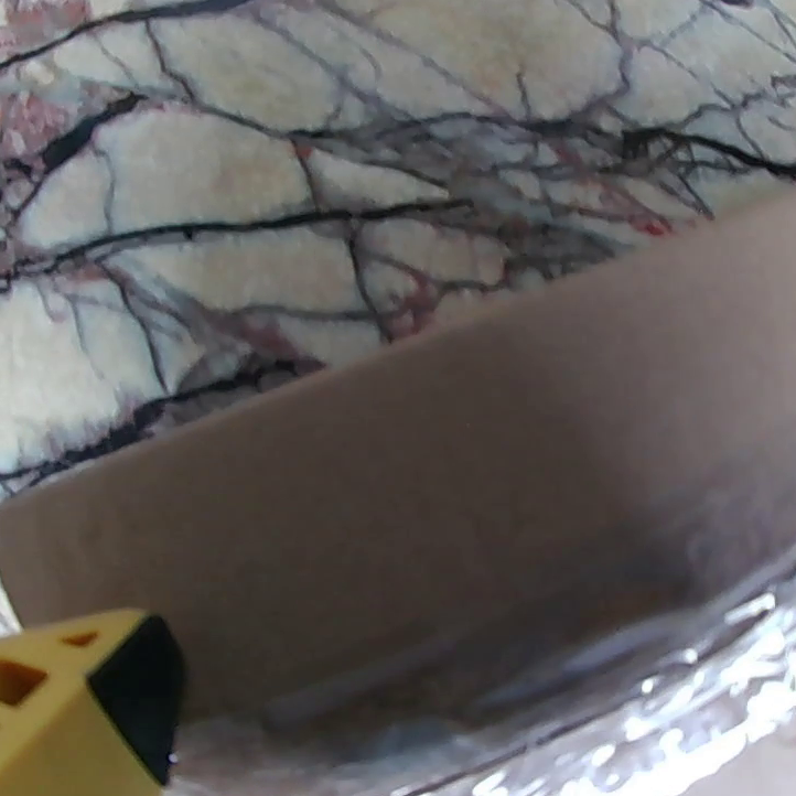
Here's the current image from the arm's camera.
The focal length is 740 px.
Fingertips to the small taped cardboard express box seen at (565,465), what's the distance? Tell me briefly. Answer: Something like 40 mm.
